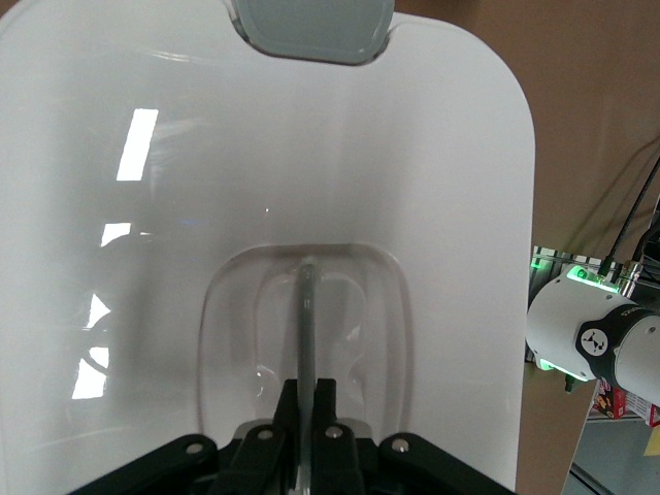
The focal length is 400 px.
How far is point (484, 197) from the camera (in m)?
0.228
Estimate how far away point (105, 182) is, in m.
0.190
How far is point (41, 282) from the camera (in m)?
0.182
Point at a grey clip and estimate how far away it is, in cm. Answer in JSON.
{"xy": [315, 26], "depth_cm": 19.1}
